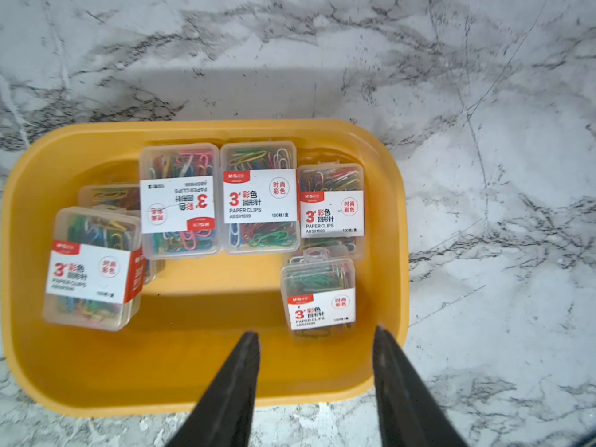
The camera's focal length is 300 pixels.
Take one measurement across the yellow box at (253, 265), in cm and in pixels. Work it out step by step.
True span ~ 24.3 cm
Opposite edges: (0, 272), (407, 261)
Span in the image = sqrt((407 - 0)**2 + (272 - 261)**2) = 407 px
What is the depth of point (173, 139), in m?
0.193
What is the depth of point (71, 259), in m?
0.190
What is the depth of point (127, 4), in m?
0.249
